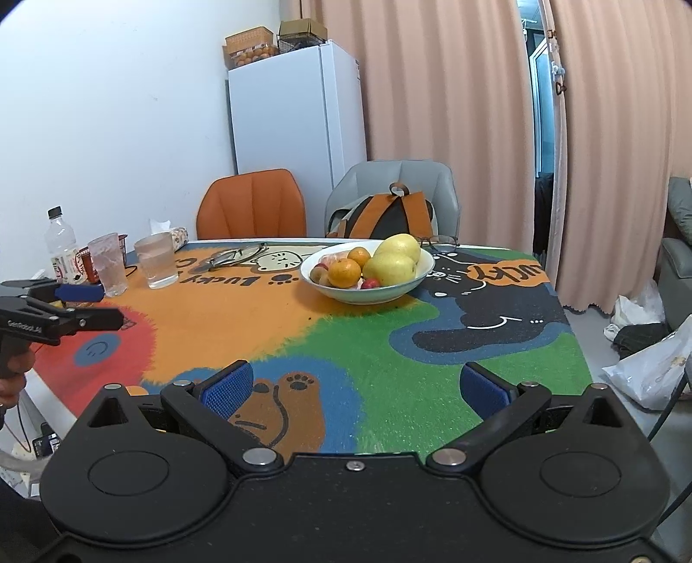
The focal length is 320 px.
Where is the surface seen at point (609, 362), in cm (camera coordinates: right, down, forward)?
(124.8, 37.5, 118.1)

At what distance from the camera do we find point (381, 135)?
158.7 centimetres

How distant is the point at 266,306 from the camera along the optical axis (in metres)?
0.464

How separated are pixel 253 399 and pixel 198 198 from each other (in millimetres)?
1195

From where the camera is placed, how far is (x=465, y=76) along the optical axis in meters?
1.322

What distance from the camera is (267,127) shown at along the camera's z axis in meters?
1.272

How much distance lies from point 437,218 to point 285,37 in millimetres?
1081

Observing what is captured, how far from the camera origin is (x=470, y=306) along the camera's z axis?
41.9 cm

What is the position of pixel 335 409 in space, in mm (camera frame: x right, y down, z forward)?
(-17, 110, 273)

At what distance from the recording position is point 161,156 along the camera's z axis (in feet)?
3.261

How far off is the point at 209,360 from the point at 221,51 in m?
1.528

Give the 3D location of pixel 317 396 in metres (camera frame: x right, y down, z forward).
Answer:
(-0.035, 0.103, 0.290)

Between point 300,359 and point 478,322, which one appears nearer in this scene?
point 300,359

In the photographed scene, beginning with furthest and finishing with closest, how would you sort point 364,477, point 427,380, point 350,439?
point 427,380, point 350,439, point 364,477

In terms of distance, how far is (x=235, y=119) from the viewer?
4.233ft

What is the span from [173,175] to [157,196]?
12.1 centimetres

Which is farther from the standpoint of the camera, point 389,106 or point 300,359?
point 389,106

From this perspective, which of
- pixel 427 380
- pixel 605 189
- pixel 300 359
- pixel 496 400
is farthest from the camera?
pixel 605 189

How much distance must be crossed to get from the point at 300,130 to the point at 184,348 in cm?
114.6

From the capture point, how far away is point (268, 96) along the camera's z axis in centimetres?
120.7

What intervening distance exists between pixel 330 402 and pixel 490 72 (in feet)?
5.547

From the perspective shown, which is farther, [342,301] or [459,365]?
[342,301]

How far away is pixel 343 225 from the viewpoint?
3.232 feet
